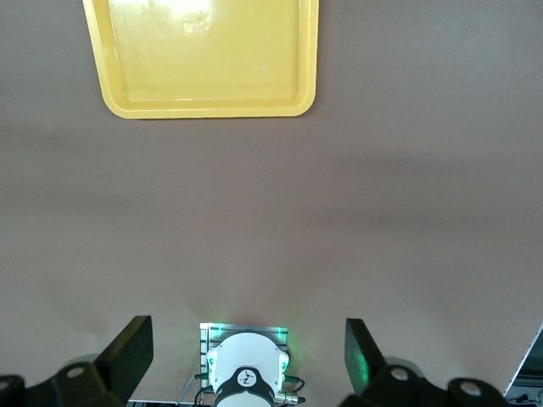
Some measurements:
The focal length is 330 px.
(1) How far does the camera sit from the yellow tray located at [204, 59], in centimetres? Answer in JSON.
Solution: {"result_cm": 51.6}
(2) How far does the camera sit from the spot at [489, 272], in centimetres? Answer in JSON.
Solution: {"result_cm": 68.4}
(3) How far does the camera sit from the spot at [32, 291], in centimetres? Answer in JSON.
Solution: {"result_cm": 69.0}
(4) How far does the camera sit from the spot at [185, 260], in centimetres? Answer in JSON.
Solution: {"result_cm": 66.4}
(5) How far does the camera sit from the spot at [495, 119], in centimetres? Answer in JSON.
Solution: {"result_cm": 55.8}
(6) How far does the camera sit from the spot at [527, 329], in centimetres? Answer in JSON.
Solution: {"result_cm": 74.6}
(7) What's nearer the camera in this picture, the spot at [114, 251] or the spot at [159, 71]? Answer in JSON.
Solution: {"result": "spot at [159, 71]"}
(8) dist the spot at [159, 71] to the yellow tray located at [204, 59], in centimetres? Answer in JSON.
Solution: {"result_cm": 7.4}
